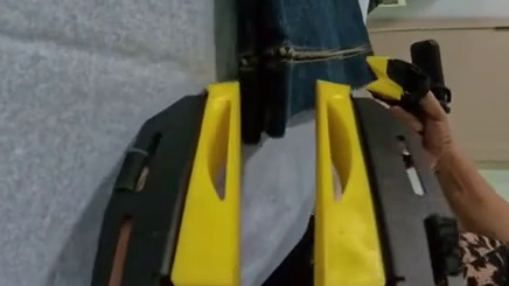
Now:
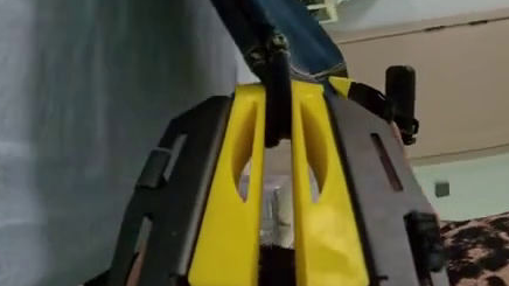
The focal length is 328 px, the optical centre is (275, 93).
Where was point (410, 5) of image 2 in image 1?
out of view
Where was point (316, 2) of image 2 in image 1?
out of view
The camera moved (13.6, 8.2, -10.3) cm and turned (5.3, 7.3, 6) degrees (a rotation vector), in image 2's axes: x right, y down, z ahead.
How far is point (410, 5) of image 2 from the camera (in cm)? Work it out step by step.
Same point in image 1: out of view, so can't triangulate
Depth by eye ≈ 297.0 cm
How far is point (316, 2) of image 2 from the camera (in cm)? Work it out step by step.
Same point in image 1: out of view, so can't triangulate
Depth by eye ≈ 291.1 cm
